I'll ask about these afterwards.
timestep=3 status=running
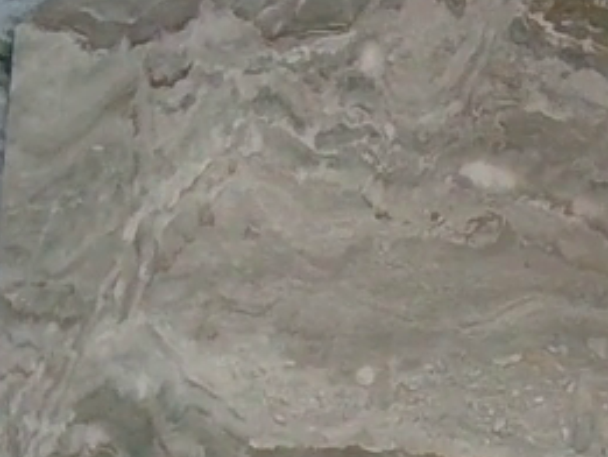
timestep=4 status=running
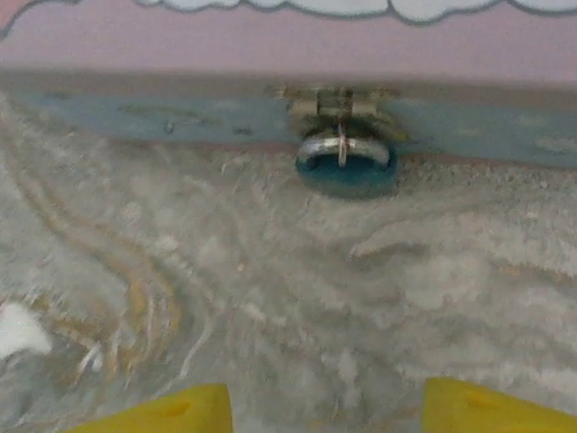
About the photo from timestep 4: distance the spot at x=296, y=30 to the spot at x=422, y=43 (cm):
2
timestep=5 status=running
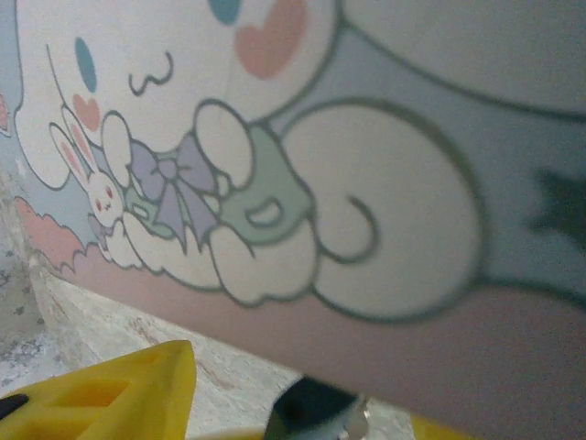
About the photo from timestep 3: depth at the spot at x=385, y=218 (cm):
47
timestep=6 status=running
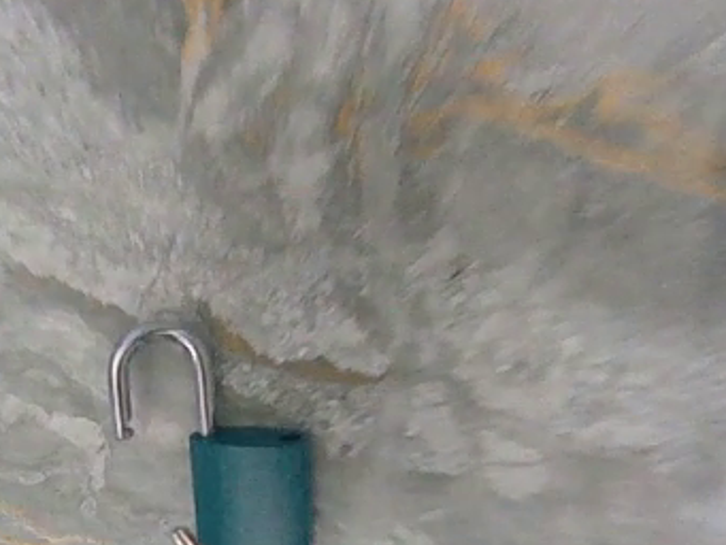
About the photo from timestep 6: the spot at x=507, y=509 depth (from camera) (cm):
17
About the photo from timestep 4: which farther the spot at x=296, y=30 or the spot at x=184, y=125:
spot at x=184, y=125
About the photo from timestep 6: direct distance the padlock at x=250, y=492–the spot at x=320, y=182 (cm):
6
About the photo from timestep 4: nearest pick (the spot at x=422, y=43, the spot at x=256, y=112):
spot at x=422, y=43
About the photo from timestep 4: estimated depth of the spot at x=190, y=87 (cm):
8
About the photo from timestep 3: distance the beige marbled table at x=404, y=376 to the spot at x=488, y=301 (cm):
6
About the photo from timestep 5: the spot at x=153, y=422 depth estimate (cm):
7
